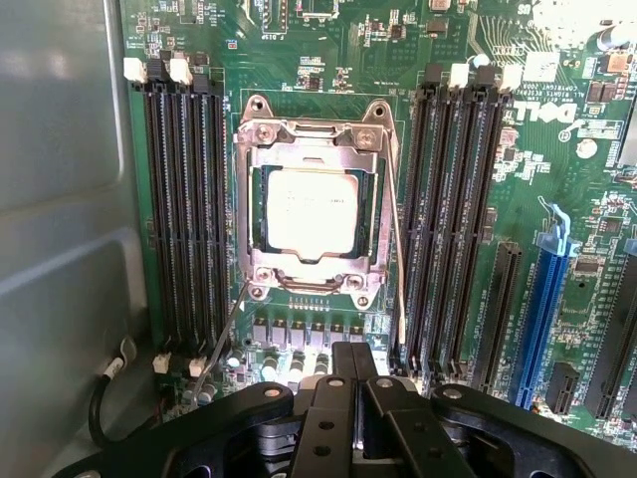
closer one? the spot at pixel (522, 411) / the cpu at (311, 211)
The spot at pixel (522, 411).
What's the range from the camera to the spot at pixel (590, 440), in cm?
About 8.0 cm.
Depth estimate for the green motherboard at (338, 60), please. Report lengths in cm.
About 17.1 cm.
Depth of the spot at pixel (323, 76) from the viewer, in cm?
About 17.3 cm.
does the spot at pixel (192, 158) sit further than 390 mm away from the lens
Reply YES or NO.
NO.
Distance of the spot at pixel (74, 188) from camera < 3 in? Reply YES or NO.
NO.
